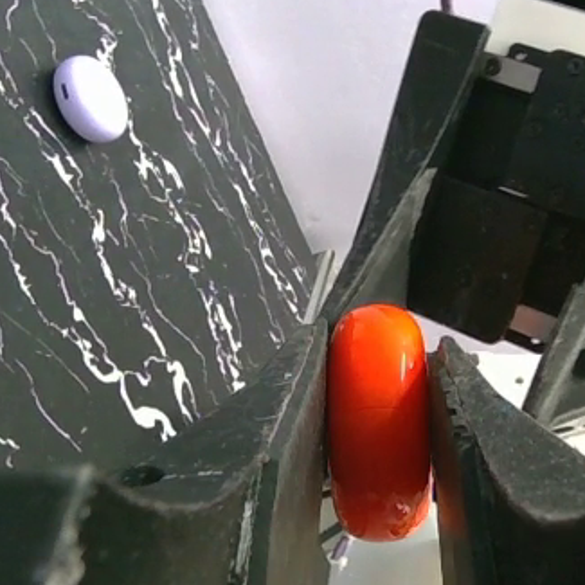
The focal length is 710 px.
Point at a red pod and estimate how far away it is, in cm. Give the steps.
Location: (377, 362)
Endpoints: (378, 305), (378, 540)
Size in pixels = 540 - 305 = 235 px
Actual size ≈ 4.6 cm
Distance from the camera = focal length · actual size / size in pixels = 710 · 4.6 / 235 = 13.9 cm
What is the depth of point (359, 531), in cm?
13.6
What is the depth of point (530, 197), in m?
0.230
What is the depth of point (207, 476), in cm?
7.5
